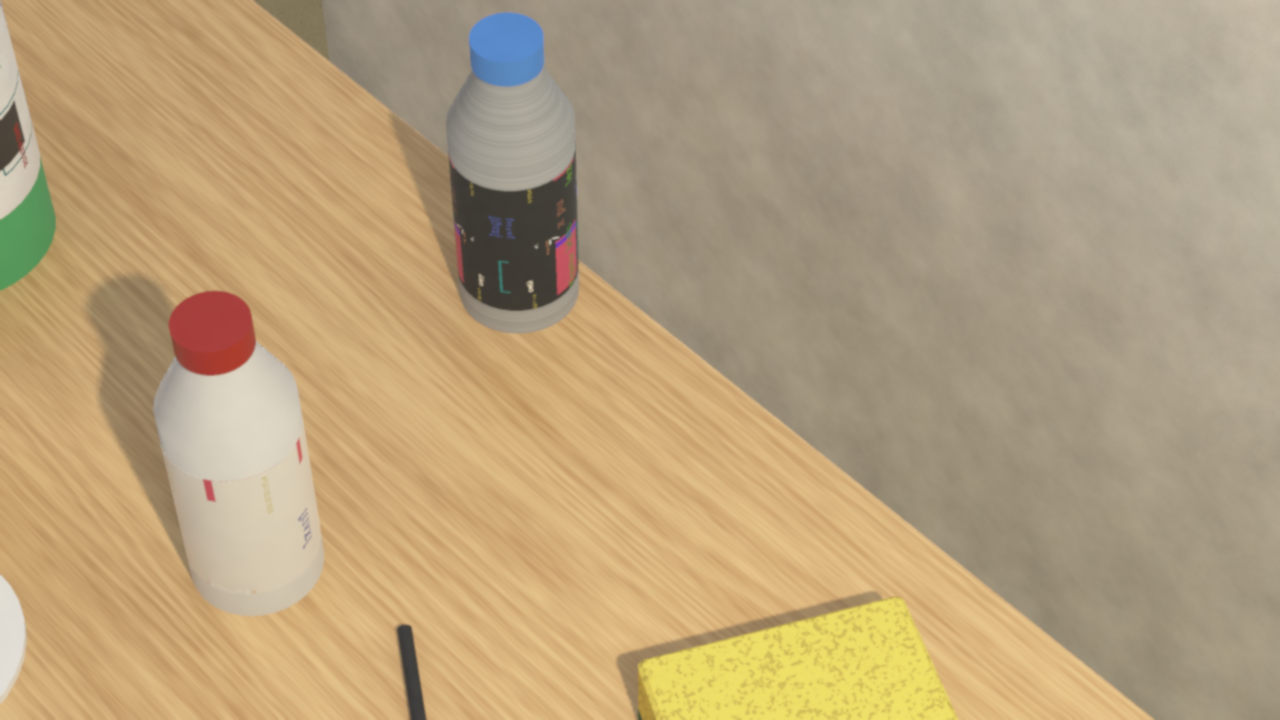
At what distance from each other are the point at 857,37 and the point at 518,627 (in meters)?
0.502

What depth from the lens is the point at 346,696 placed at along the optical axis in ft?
3.121

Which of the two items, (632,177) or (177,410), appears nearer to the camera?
(177,410)

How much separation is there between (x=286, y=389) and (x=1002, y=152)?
1.730ft

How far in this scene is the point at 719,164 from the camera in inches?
60.20

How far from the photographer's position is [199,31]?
3.950ft

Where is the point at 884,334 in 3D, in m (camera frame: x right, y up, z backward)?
(0.149, 0.016, -1.490)

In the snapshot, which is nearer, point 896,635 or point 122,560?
point 896,635

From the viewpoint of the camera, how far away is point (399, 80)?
180.4cm

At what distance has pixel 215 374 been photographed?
882mm

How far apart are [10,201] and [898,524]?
0.409 metres

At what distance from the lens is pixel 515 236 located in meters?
1.028

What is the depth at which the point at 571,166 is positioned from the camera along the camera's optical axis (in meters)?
1.021

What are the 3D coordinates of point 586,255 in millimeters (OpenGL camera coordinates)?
(-38, 74, -1729)

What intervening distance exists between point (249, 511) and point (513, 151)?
0.185 meters

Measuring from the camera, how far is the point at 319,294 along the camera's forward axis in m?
1.090

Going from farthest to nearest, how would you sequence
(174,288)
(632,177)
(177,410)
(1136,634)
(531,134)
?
(632,177), (1136,634), (174,288), (531,134), (177,410)
